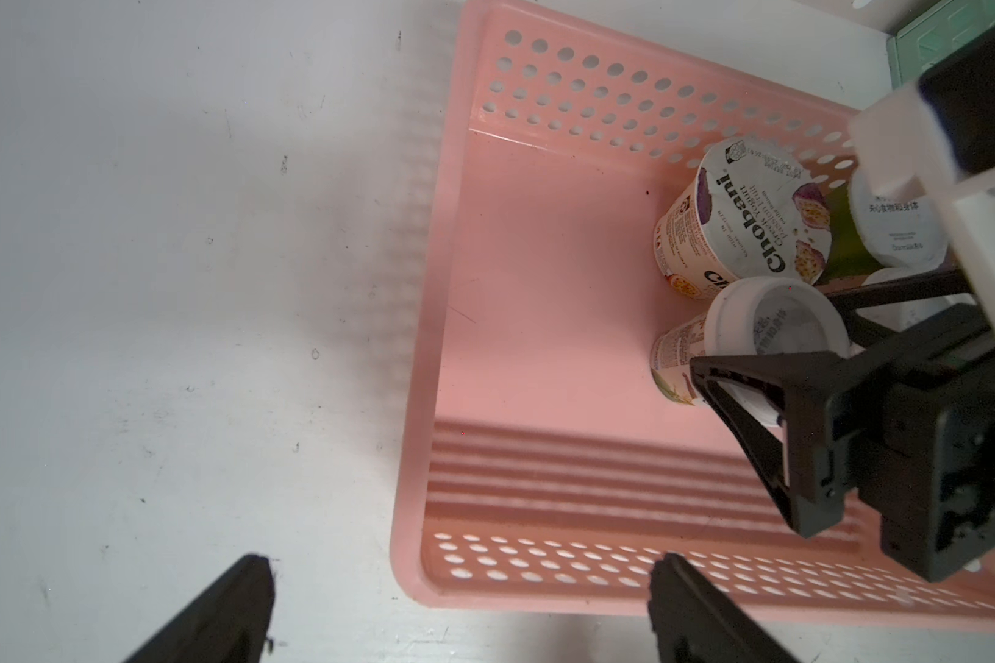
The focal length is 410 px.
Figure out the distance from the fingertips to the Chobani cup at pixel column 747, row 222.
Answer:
24.5 centimeters.
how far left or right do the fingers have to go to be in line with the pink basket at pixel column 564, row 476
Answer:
6.1 centimeters right.
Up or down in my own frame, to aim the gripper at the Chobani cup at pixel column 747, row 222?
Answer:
Up.
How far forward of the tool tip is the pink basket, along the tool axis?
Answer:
12.1 centimeters.
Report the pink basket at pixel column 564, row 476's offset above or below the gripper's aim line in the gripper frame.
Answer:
9.2 centimeters down.
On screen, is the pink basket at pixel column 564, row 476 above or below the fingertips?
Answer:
Above.
